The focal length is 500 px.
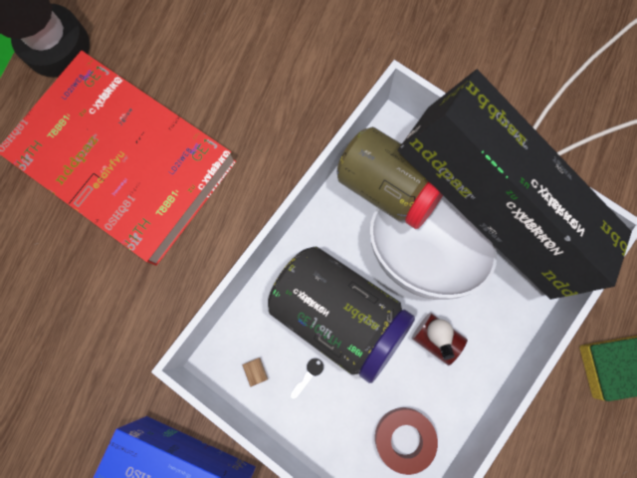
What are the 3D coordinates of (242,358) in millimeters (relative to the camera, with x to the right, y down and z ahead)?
(-83, 129, 548)

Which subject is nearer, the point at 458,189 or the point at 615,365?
the point at 458,189

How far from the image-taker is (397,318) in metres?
0.46

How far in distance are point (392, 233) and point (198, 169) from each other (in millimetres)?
227

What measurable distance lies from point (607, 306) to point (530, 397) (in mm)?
167

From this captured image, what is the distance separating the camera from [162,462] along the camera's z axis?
457 mm

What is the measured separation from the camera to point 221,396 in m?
0.54

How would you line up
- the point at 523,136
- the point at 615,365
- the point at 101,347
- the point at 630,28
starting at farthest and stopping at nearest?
the point at 630,28 → the point at 101,347 → the point at 615,365 → the point at 523,136

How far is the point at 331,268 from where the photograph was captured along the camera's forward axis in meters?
0.48

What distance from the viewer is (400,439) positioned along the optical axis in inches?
20.78

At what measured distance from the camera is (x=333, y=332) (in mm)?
457

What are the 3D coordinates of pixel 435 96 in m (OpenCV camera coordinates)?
(0.123, -0.150, 0.529)

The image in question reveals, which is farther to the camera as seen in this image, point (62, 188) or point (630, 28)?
point (630, 28)

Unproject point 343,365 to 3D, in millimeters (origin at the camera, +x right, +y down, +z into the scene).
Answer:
(24, 118, 468)

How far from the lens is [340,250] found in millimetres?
568

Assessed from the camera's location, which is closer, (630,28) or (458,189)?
(458,189)

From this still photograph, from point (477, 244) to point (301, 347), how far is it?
22.1 centimetres

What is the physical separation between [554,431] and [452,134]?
340mm

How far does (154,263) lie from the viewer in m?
0.56

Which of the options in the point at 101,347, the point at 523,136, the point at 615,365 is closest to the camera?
the point at 523,136

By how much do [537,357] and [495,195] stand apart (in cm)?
17.9

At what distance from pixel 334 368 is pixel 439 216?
8.05 inches

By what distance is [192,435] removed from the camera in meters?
0.54
